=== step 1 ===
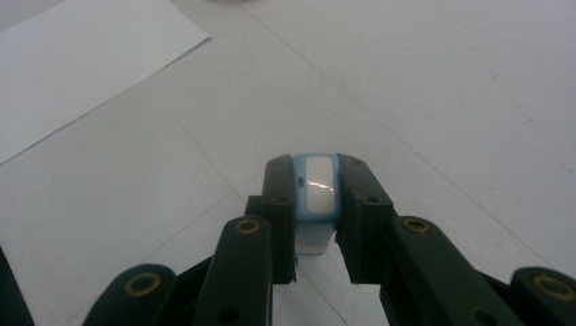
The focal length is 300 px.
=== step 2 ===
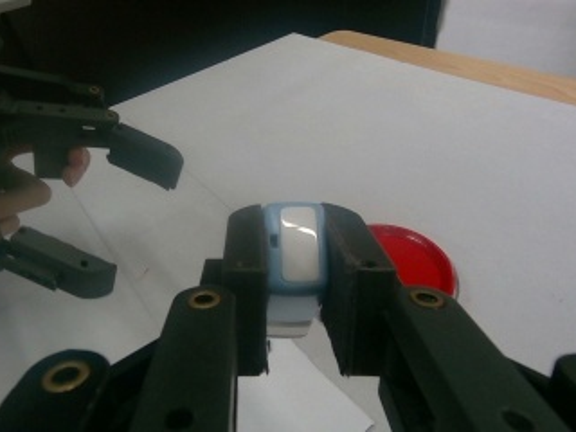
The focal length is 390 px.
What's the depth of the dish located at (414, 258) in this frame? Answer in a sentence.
Looking through the camera, the dish located at (414, 258) is about 9.2 inches away.
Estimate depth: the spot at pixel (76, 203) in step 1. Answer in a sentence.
In camera coordinates, the spot at pixel (76, 203) in step 1 has a depth of 6.2 inches.
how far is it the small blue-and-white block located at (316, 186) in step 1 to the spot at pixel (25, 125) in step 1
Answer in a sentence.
Measured point to point, the small blue-and-white block located at (316, 186) in step 1 and the spot at pixel (25, 125) in step 1 are 7.6 inches apart.
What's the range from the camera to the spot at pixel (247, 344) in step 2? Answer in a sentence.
The distance between the lens and the spot at pixel (247, 344) in step 2 is 3.0 inches.
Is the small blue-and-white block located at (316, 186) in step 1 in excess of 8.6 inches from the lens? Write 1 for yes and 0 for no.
0
